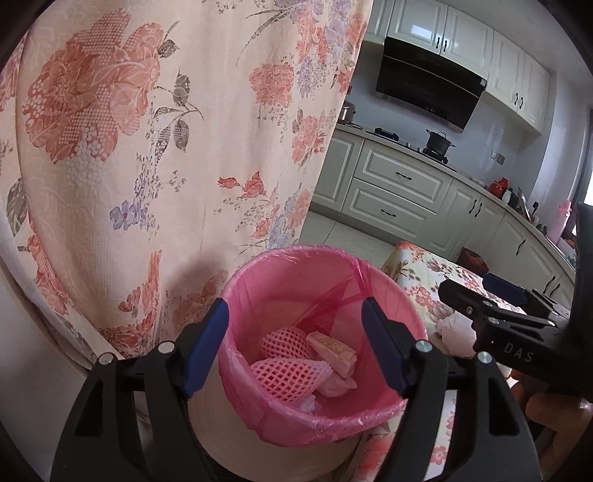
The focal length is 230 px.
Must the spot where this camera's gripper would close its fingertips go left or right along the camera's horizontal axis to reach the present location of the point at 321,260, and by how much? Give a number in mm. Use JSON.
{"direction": "right", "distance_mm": 37}

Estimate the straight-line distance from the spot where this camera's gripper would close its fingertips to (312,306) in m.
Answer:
0.25

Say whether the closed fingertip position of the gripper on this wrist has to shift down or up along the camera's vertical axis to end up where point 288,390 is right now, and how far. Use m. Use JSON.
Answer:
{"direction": "down", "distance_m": 0.151}

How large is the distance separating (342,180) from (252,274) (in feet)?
5.21

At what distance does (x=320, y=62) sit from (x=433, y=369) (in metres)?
0.49

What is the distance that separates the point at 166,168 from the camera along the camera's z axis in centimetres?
17.7

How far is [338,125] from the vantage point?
1502mm

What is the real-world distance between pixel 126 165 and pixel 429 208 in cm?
182.8

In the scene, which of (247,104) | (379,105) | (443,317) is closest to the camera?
(247,104)

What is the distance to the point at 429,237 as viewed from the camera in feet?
5.30

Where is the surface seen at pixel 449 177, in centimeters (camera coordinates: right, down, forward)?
(113.4, -49.3, 135.6)

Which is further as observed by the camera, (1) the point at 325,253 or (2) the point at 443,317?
(2) the point at 443,317

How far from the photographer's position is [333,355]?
0.33 metres

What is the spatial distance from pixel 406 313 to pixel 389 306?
0.03m

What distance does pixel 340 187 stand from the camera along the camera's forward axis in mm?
1739

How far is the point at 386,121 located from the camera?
5.785ft

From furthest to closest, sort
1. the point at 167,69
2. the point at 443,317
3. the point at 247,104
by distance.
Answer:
1. the point at 443,317
2. the point at 247,104
3. the point at 167,69

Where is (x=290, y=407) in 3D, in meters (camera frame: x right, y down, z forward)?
(-0.003, 0.120, 0.137)

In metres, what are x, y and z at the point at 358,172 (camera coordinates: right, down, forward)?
(0.478, -0.546, 1.630)

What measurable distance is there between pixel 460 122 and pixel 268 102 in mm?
2088

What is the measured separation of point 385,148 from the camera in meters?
1.47

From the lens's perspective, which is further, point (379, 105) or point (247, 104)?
point (379, 105)

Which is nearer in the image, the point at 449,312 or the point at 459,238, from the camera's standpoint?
the point at 449,312

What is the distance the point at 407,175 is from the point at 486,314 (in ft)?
5.43

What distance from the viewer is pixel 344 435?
129 mm

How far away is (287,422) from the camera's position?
0.418 feet

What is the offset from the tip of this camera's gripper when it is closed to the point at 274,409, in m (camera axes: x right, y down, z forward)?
(-0.014, 0.082, 0.000)
